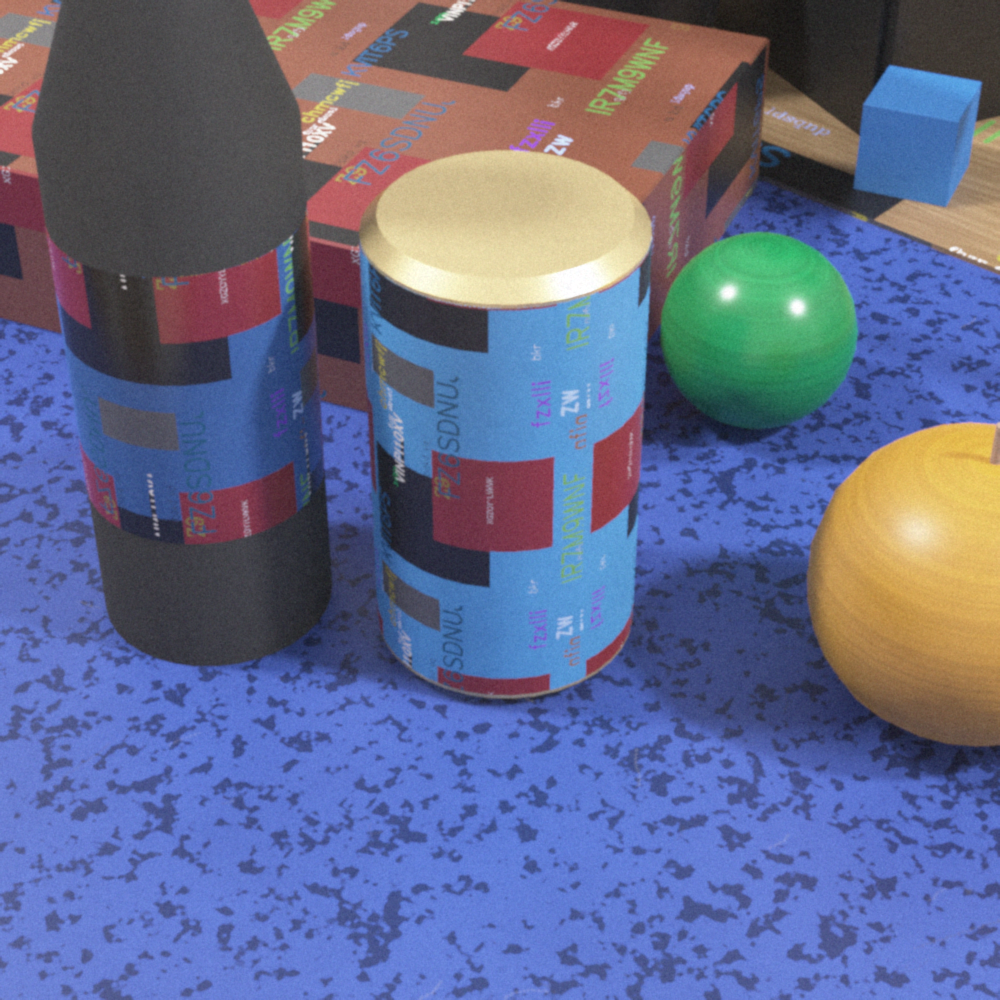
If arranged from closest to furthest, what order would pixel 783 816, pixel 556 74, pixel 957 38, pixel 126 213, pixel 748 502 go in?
pixel 126 213 → pixel 783 816 → pixel 748 502 → pixel 556 74 → pixel 957 38

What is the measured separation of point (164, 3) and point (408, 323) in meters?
0.084

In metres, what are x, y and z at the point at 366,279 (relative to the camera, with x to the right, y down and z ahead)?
(-0.030, -0.049, 0.450)

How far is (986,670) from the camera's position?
0.448 meters

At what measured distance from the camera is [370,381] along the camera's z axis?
0.467 metres

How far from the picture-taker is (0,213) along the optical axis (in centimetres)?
61.7

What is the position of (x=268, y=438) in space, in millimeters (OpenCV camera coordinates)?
(-55, -15, 478)

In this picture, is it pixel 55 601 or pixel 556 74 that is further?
pixel 556 74

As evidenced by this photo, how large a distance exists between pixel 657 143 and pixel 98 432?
8.68 inches

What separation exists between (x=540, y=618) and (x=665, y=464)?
11.2 cm

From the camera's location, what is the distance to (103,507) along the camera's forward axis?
1.623ft

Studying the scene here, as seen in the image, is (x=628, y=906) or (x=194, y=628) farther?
(x=194, y=628)

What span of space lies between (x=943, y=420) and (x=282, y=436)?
8.58 inches

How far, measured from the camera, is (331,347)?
592mm

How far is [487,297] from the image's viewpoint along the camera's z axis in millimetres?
428

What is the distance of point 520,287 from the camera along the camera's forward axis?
0.429 meters

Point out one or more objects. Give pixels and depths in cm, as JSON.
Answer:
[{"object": "block", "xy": [916, 135], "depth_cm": 68.5}, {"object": "can", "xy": [505, 417], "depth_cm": 44.6}]

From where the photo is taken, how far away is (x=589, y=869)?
45.8cm
